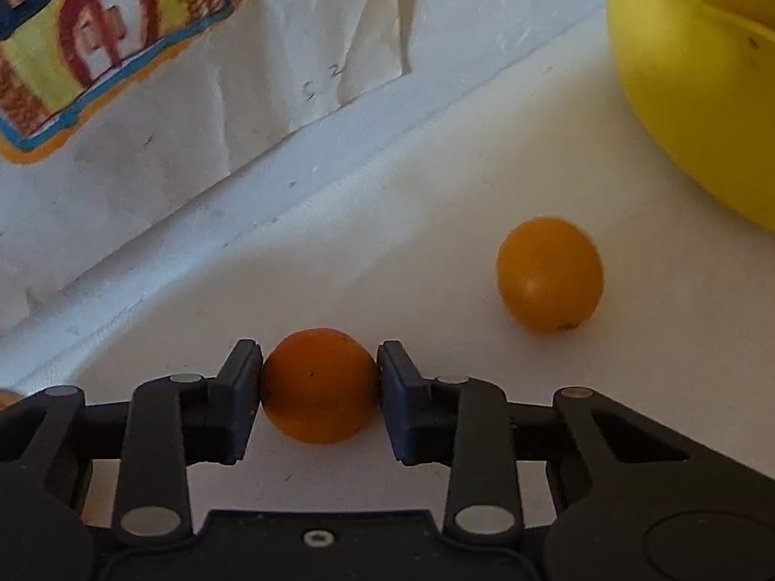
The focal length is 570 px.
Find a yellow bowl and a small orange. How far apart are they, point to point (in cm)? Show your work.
Yellow bowl: pixel (770, 161), depth ≈ 12.7 cm
Small orange: pixel (321, 397), depth ≈ 12.9 cm
Gap across the image ≈ 14.4 cm
Depth gap = 12.9 − 12.7 = 0.2 cm
Distance = √(gap across the image² + depth gap²) = √(14.4² + 0.2²) = 14.4 cm
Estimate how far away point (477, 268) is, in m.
0.18
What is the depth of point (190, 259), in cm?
20.5
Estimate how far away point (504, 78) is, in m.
0.24
